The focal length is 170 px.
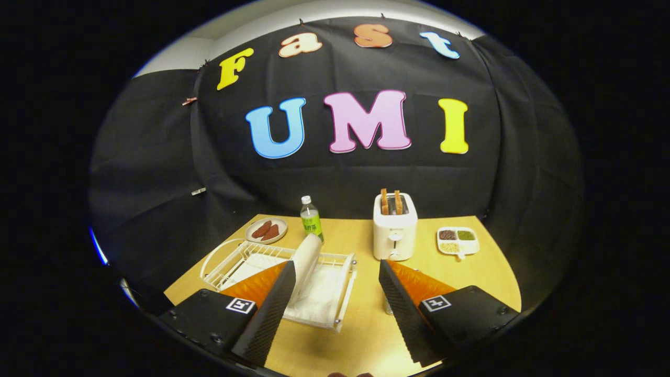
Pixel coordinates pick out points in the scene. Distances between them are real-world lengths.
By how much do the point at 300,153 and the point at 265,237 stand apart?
1.467 ft

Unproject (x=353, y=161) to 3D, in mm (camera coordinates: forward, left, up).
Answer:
(719, -55, 168)

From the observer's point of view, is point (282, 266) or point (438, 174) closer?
point (282, 266)

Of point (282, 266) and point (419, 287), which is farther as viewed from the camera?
point (282, 266)

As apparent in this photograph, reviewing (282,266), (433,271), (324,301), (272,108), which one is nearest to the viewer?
(282,266)

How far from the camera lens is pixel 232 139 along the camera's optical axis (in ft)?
2.475

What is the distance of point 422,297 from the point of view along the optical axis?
7.7cm

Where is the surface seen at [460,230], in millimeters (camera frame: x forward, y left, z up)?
(506, -444, -145)

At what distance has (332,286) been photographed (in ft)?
1.265

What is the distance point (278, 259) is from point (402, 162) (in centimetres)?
64.6

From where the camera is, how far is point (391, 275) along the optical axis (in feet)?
0.366

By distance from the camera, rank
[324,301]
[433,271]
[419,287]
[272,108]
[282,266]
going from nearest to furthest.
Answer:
[419,287] → [282,266] → [324,301] → [433,271] → [272,108]

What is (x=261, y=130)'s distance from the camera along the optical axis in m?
0.714

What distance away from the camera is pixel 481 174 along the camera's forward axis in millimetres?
630

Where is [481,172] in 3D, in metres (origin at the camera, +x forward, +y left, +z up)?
(0.626, -0.701, 0.135)

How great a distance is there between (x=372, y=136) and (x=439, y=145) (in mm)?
304

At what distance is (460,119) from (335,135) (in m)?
0.585

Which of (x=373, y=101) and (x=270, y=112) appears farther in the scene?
(x=270, y=112)

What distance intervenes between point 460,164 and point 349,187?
543mm

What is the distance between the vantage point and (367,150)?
68.8 centimetres

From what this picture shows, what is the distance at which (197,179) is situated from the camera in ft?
2.600

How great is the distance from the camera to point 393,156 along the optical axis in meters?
0.683

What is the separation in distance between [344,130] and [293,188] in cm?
39.4
